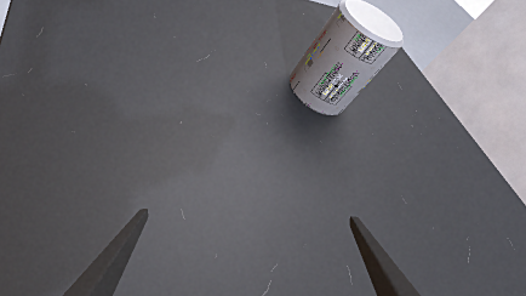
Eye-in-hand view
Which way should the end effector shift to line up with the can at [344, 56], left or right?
Right.
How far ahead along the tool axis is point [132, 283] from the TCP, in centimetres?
3.4cm.
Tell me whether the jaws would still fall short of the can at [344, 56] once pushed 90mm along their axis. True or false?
True.
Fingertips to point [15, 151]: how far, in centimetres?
17.0cm.
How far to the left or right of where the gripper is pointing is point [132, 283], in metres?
Left 0.069m.
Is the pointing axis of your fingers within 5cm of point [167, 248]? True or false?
False.
